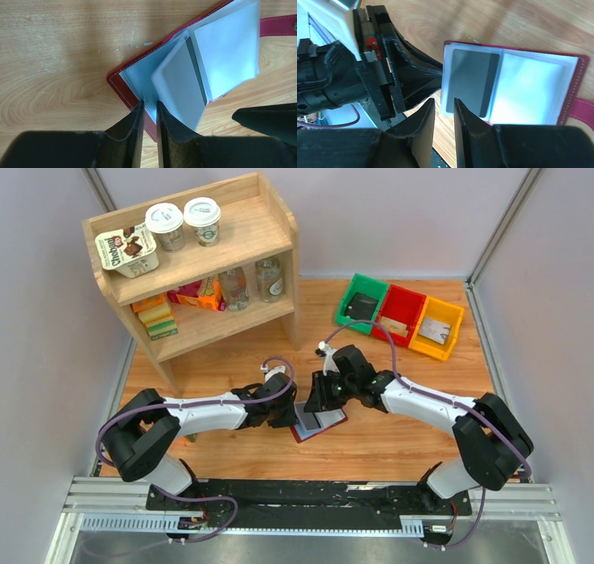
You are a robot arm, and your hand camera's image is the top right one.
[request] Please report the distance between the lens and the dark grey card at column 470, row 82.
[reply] 7.5 in
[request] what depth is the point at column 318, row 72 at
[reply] 4.7 in
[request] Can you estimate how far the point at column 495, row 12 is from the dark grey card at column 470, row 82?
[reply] 3.4 in
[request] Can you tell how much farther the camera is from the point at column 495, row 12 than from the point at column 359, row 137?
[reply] 5.4 in
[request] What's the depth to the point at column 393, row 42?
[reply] 4.5 in
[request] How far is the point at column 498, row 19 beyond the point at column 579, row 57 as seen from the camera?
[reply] 1.3 in
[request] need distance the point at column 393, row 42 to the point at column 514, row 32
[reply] 5.0 in
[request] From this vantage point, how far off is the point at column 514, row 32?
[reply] 6.4 in
